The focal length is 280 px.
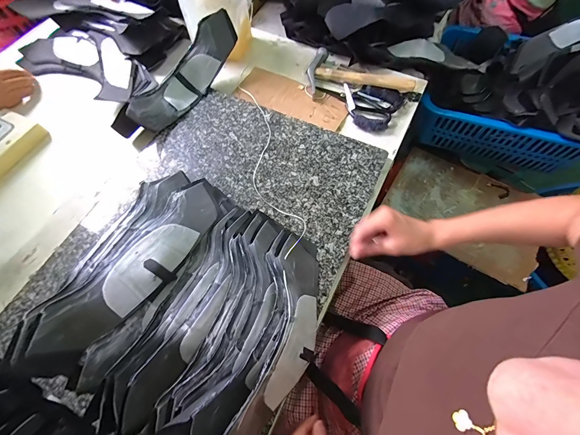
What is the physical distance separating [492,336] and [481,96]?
78.3 centimetres

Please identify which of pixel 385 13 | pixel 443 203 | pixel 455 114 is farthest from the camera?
pixel 443 203

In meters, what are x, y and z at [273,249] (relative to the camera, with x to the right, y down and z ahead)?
(-0.025, 0.049, 0.432)

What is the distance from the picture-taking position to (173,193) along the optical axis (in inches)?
18.02

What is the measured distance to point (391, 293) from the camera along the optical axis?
56.2cm

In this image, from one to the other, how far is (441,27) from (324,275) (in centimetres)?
78.0

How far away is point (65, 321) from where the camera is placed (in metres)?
0.356

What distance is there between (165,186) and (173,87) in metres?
0.270

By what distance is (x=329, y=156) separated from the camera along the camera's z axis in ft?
1.789

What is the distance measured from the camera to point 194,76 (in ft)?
1.991

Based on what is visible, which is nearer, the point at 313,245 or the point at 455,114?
the point at 313,245

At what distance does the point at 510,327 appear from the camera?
9.44 inches

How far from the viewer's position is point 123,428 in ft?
1.053

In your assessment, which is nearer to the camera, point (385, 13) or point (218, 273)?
point (218, 273)

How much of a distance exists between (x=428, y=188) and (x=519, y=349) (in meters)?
0.752

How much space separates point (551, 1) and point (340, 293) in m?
1.091

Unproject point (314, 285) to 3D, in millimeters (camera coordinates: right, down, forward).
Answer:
(39, 108, 439)

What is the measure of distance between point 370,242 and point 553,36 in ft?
2.258

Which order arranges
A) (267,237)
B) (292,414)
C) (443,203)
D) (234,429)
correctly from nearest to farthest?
(234,429) < (267,237) < (292,414) < (443,203)

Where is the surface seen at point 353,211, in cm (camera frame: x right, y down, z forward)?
(11.4, -1.1, 49.7)

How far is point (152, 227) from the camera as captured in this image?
0.401 meters

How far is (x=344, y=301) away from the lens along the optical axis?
56.7cm

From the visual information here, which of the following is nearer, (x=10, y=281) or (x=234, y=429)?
(x=234, y=429)
